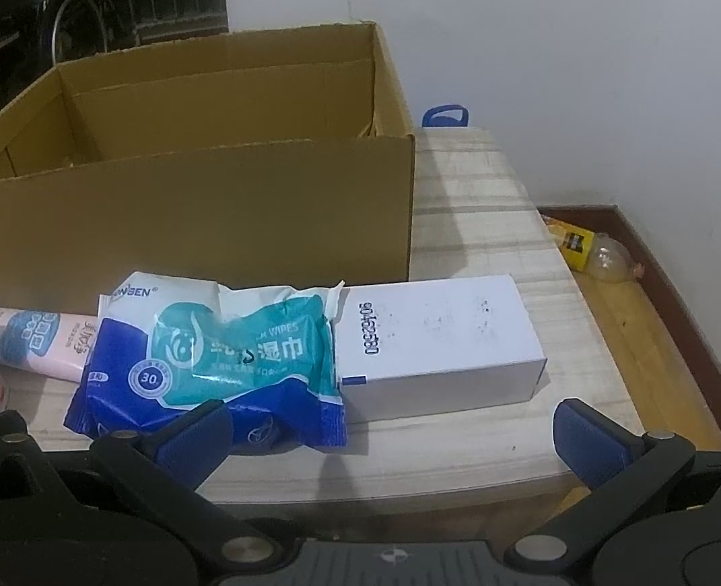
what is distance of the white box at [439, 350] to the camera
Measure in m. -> About 0.227 m.
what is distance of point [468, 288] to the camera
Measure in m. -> About 0.258 m.
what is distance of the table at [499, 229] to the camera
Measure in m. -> About 0.337 m.
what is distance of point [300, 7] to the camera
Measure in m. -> About 0.773 m.
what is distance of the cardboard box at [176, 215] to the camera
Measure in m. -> About 0.237 m.
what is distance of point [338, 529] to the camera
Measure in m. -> About 0.222 m.
